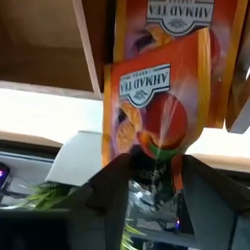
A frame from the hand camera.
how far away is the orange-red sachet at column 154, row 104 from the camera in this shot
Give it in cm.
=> about 9.7 centimetres
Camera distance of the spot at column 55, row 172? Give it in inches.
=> about 9.4 inches
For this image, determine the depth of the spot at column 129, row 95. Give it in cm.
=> about 10.6 centimetres
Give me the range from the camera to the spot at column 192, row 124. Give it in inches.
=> about 3.6 inches
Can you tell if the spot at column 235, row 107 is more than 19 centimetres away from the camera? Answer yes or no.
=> no
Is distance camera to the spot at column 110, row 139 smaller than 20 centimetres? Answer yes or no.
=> yes
